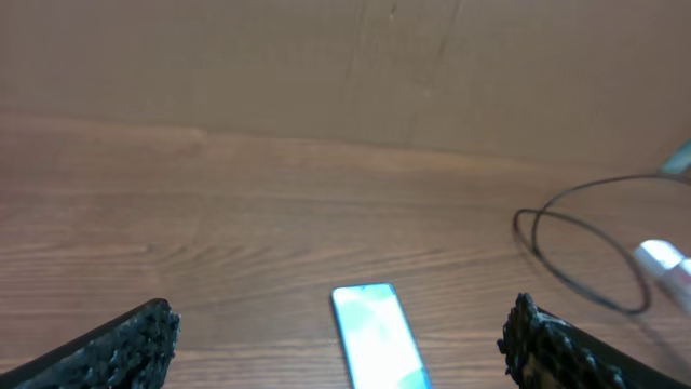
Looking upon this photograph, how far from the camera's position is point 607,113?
0.71 meters

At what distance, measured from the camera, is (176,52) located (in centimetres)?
50.7

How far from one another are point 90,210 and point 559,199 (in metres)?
0.75

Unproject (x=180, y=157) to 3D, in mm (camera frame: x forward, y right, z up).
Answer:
(522, -247, 57)

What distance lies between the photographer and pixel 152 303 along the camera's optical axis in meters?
0.09

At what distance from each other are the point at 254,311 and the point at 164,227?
6.23 inches

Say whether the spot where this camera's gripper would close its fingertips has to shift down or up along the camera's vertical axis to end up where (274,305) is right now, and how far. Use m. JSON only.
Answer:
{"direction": "down", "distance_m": 0.084}

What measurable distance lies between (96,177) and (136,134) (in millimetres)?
108

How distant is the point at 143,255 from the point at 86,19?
0.33 meters

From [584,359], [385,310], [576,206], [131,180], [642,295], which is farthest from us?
[576,206]

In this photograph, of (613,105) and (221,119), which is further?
(613,105)

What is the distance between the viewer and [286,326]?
14.14 inches

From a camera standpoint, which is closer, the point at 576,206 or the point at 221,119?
the point at 221,119

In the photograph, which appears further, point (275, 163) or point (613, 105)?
point (613, 105)

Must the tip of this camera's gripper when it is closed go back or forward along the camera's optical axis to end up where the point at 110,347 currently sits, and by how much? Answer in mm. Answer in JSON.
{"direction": "back", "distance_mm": 25}

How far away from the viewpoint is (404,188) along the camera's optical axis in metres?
0.58

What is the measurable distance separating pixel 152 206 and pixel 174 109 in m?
0.20

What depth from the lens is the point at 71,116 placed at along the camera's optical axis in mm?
538

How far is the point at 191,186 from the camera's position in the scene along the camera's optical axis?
0.48 m

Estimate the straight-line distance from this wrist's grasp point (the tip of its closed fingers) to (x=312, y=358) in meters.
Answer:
0.28

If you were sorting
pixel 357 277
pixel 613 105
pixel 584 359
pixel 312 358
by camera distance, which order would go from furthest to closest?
pixel 613 105
pixel 357 277
pixel 312 358
pixel 584 359

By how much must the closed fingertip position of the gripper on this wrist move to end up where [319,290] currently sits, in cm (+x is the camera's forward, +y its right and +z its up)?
(30.5, -3.0, -7.4)

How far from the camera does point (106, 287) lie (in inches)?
13.76

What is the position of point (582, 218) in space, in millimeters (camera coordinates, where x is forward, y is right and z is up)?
(627, 426, -42)

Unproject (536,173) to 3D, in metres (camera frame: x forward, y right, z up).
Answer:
(0.715, 0.388, 0.045)

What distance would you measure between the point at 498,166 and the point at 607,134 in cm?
27.7

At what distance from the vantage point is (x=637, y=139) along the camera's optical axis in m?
0.78
